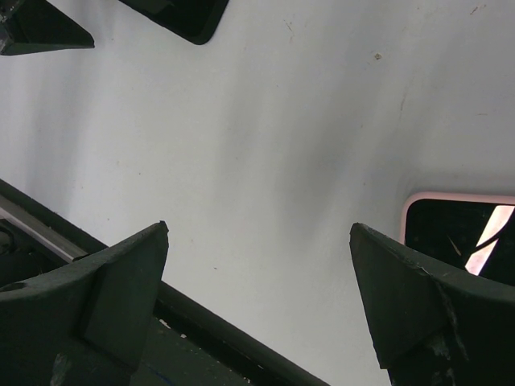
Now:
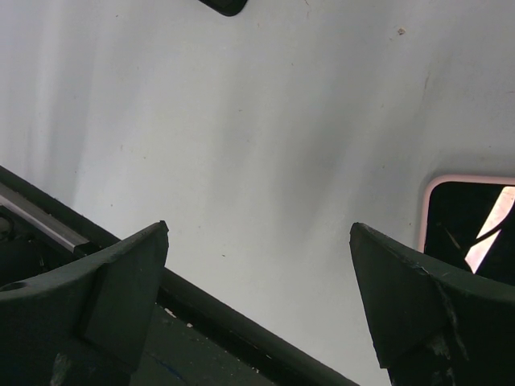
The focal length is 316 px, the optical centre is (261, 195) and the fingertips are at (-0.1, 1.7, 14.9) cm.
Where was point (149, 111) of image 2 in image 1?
[143, 129]
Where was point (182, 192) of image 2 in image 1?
[177, 205]
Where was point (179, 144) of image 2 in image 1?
[173, 159]
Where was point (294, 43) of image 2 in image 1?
[279, 66]
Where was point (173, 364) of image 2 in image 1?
[168, 374]
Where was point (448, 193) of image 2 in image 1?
[425, 210]
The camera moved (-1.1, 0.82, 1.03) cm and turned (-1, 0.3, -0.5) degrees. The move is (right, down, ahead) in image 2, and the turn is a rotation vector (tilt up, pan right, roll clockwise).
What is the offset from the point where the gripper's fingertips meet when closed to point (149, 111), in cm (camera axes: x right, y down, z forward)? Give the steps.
Same point in image 1: (143, 129)
Lens distortion: small
With the camera's turn undone = (143, 129) rotated by (1, -0.3, 0.5) degrees = (141, 122)
Parallax in y = 122 - 111 = 11 px
Pixels from centre = 122 - 195 = -73 px
Depth = (focal length * move down - pixels from centre * move ahead) / parallax = (316 * 0.82 - (-73) * 1.03) / 11 = (259.12 - (-75.19)) / 11 = 334.31 / 11 = 30.4 cm
Right of the camera ≈ -10.9 cm
Down from the camera ≈ -8.2 cm
Offset = (right, down, depth) - fingertips = (-10.9, -8.2, 30.4) - (-0.1, 1.7, 14.9) = (-10.8, -9.9, 15.5) cm
Between the fingers? no
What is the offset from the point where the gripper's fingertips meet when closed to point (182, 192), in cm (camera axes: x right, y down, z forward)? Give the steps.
Same point in image 1: (177, 205)
Lens distortion: small
With the camera's turn undone = (177, 205) rotated by (1, -0.3, 0.5) degrees = (175, 199)
Parallax in x = 175 - 182 = -7 px, too small to triangulate
Depth ≈ 29.4 cm
Right of the camera = (x - centre x) * depth / focal length = (182 - 261) * 29.4 / 316 = -7.3 cm
Down from the camera = (y - centre y) * depth / focal length = (192 - 195) * 29.4 / 316 = -0.3 cm
Offset = (right, down, depth) - fingertips = (-7.3, -0.3, 29.4) - (-0.1, 1.7, 14.9) = (-7.2, -2.0, 14.5) cm
Between the fingers? no
